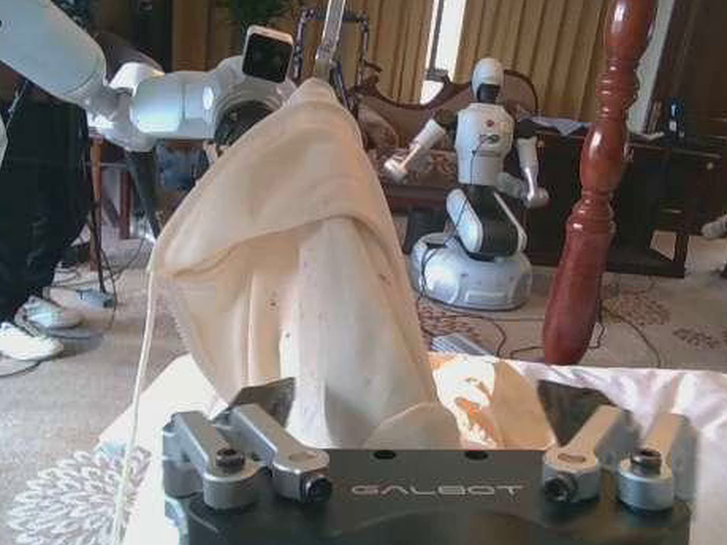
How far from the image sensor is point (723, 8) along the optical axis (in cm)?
448.2

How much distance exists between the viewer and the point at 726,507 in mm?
719

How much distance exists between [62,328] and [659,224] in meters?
3.691

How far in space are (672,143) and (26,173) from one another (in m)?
3.302

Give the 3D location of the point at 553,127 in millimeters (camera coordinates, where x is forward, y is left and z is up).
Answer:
(3396, -1062, 810)

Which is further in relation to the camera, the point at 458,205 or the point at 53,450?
the point at 458,205

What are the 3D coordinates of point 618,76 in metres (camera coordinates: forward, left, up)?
(1.060, -0.449, 0.345)

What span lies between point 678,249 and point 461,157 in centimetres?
173.8

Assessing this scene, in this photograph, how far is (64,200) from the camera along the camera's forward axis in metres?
1.957

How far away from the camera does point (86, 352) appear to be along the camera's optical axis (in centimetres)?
208.8

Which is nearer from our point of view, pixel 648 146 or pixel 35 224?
pixel 35 224

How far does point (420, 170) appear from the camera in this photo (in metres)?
3.377

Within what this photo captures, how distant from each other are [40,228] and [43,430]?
0.640 metres

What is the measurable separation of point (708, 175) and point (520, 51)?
2123 mm

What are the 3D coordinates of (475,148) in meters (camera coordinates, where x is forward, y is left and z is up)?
(2.943, -0.541, 0.598)

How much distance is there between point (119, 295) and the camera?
2.530 meters

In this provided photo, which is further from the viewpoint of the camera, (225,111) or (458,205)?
(458,205)

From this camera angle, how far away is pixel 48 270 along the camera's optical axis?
81.00 inches

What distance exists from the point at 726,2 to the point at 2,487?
5306 millimetres

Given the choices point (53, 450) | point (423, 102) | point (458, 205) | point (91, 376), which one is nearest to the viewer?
point (53, 450)

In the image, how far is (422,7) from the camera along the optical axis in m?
5.033

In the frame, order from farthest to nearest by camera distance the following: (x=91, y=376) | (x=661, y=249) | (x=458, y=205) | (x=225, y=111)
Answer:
(x=661, y=249) > (x=458, y=205) > (x=91, y=376) > (x=225, y=111)

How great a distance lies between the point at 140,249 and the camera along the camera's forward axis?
3.049 metres
